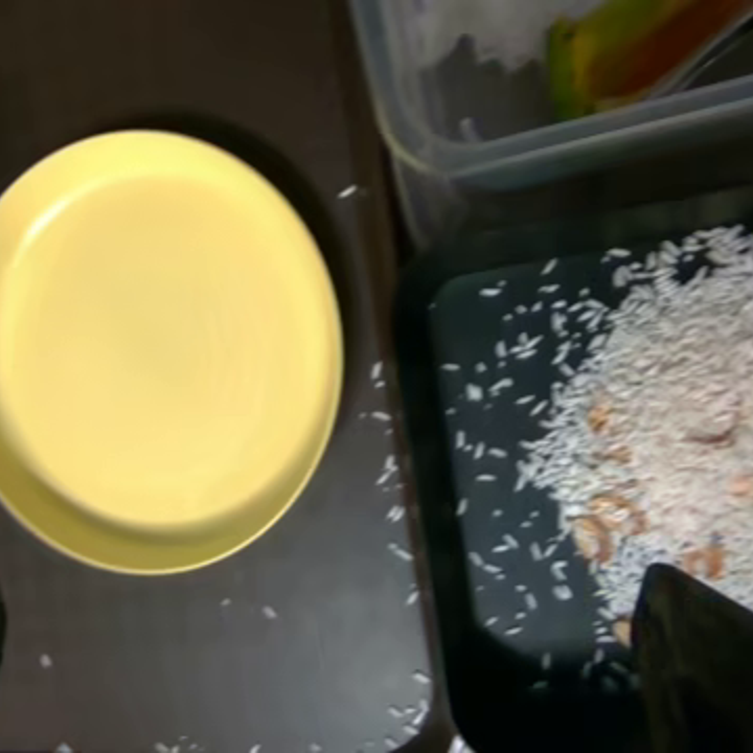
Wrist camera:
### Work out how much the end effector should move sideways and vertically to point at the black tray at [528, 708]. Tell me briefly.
Approximately 8.5 centimeters to the right and 15.8 centimeters down.

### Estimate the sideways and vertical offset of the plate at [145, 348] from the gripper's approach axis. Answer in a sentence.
Aligning the claw with the plate at [145, 348] in the gripper frame takes 7.4 centimeters to the left and 4.3 centimeters down.

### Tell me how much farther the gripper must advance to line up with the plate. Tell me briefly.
About 20.5 centimeters along the axis.

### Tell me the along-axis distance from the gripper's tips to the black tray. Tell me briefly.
Roughly 11.5 centimeters ahead of the tips.

